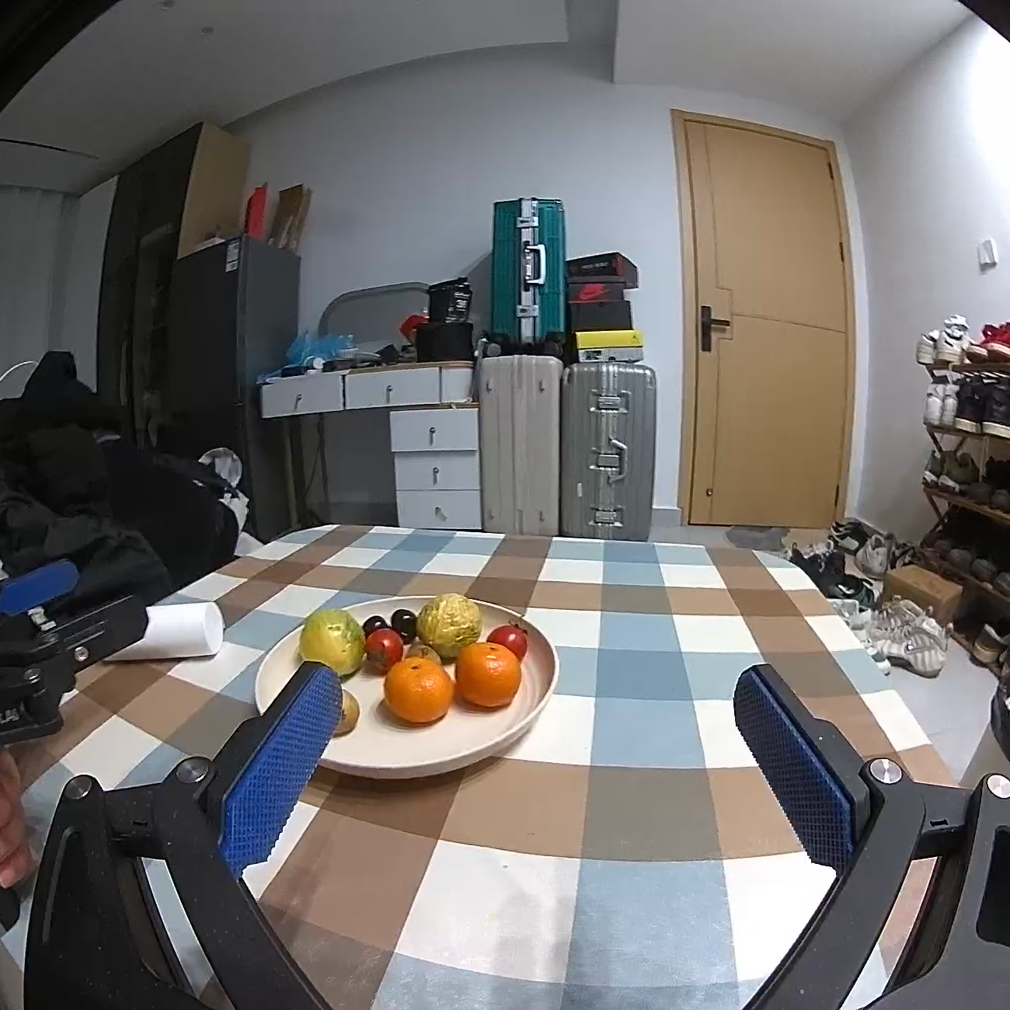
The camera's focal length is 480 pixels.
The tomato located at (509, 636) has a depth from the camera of 320 mm.
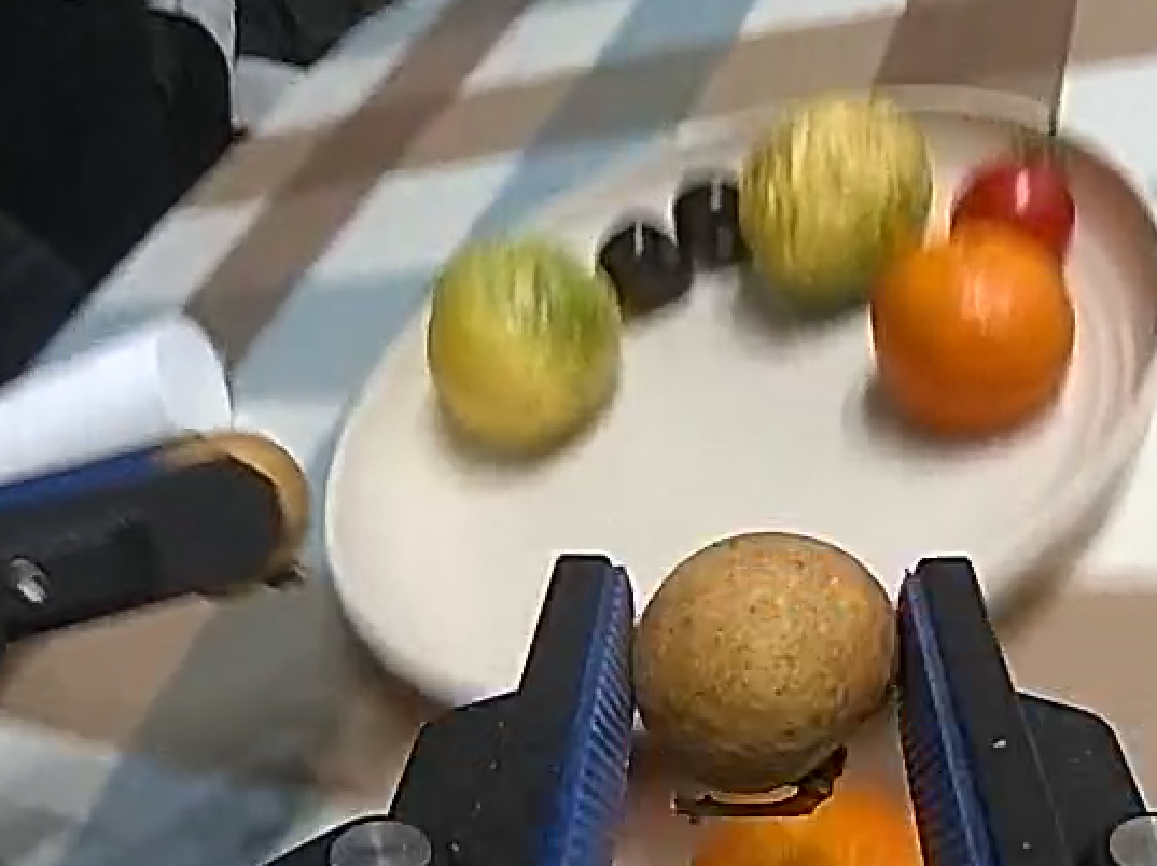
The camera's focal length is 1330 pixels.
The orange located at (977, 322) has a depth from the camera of 257 mm.
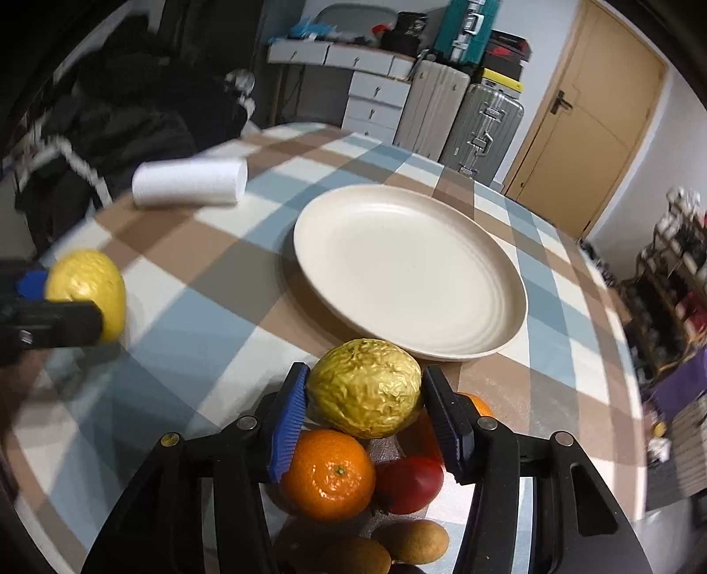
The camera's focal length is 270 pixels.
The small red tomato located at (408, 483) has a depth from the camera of 98 mm.
